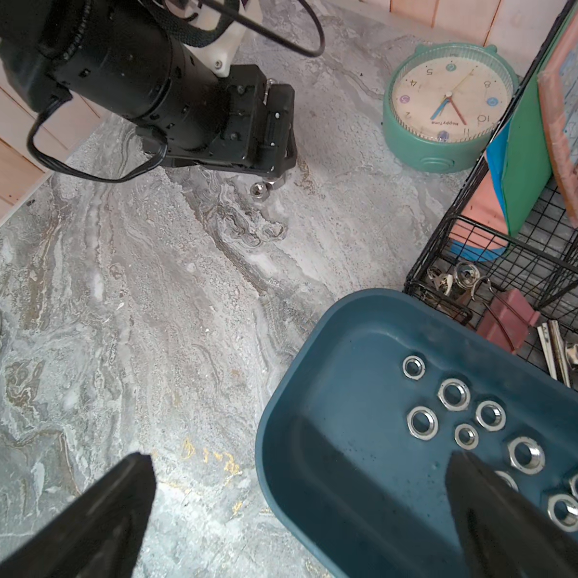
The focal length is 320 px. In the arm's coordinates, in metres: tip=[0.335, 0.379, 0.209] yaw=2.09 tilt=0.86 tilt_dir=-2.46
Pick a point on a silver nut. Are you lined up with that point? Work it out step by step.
Silver nut: pixel (425, 426)
Going straight down, the gripper lands at: (348, 441)
Offset right in the image ≈ 0.064 m
Offset up in the image ≈ 0.011 m
Image right, in the arm's axes = (cos(yaw), sin(yaw)) = (cos(2.09), sin(2.09)) = (-0.496, 0.868)
Image up, in the arm's axes = (-sin(yaw), cos(yaw)) = (-0.868, -0.496)
Move = offset right × image right + offset up × image up = 0.064 × (-0.496, 0.868) + 0.011 × (-0.868, -0.496) = (-0.041, 0.050) m
New position = tip + move = (0.335, 0.379) + (-0.041, 0.050) = (0.294, 0.429) m
Length of the move = √((-0.041)² + 0.050²) = 0.065 m
Lined up (within 0.02 m)? 0.065 ≥ 0.02, so no
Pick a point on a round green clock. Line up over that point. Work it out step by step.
Round green clock: pixel (451, 89)
Going straight down, the gripper lands at: (348, 441)
Offset right in the image ≈ 0.121 m
Offset up in the image ≈ 0.307 m
Image right, in the arm's axes = (cos(yaw), sin(yaw)) = (cos(2.09), sin(2.09)) = (-0.496, 0.868)
Image up, in the arm's axes = (-sin(yaw), cos(yaw)) = (-0.868, -0.496)
Move = offset right × image right + offset up × image up = 0.121 × (-0.496, 0.868) + 0.307 × (-0.868, -0.496) = (-0.326, -0.047) m
New position = tip + move = (0.335, 0.379) + (-0.326, -0.047) = (0.009, 0.332) m
Length of the move = √((-0.326)² + (-0.047)²) = 0.329 m
Lined up before the move (within 0.02 m)? 0.329 ≥ 0.02, so no
